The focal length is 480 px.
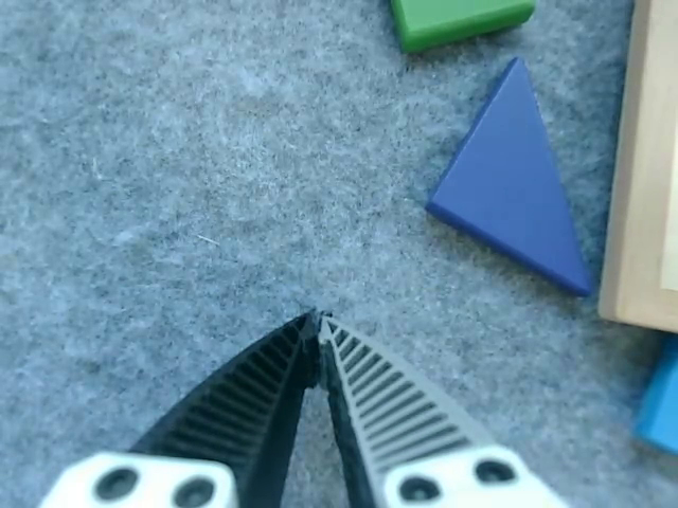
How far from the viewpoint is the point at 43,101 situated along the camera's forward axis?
140 mm

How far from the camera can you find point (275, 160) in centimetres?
13.4

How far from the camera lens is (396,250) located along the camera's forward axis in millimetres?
131

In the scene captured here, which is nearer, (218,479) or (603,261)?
(218,479)

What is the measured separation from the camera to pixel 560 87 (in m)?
0.131

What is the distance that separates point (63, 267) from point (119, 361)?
31mm

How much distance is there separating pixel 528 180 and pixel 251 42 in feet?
0.279

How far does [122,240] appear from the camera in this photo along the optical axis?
135 millimetres

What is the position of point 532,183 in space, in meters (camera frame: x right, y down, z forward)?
(0.048, -0.018, 0.121)

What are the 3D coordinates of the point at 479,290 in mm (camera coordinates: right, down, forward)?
(37, 10, 129)

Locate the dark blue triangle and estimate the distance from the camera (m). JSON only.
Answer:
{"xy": [514, 195], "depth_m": 0.121}

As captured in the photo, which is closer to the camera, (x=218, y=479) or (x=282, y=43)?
(x=218, y=479)

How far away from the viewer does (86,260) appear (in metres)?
0.135

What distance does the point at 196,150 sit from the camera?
0.445 ft

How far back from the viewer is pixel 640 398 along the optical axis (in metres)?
0.125

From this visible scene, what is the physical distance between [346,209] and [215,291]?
0.043 meters

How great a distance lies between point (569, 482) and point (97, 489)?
0.112 metres
